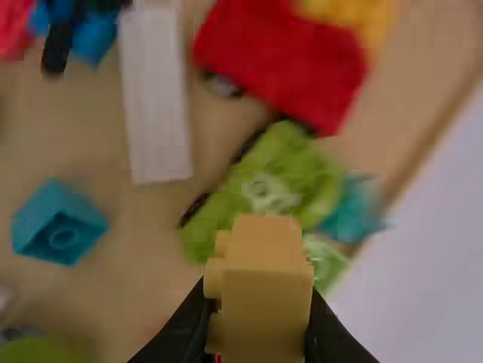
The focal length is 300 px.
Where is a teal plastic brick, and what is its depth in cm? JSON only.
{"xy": [60, 223], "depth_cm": 15.5}
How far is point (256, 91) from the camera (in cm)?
15.8
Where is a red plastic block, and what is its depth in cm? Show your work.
Location: (284, 63)
Edge pixels: (209, 12), (355, 93)
Apparent span = √((355 - 209)² + (93 - 12)²) = 167 px
True span ≈ 9.0 cm
Distance = focal length · true span / apparent span = 300 · 9.0 / 167 = 16.2 cm
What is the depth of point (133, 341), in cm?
18.5
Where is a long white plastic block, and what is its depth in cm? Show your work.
Location: (155, 98)
Edge pixels: (123, 93), (186, 88)
Apparent span = √((186 - 123)² + (93 - 88)²) = 63 px
True span ≈ 3.4 cm
Distance = focal length · true span / apparent span = 300 · 3.4 / 63 = 16.2 cm
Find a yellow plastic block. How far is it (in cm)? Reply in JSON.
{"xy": [265, 252], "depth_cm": 6.8}
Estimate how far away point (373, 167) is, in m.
0.193
